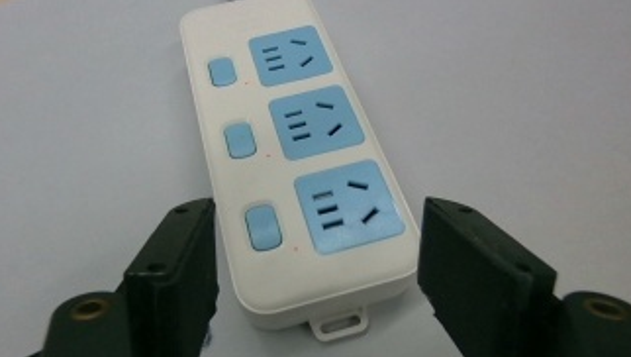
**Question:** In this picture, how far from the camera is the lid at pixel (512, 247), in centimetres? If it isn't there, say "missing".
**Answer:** missing

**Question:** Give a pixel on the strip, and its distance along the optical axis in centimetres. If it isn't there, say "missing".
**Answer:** (308, 208), 16.2 cm

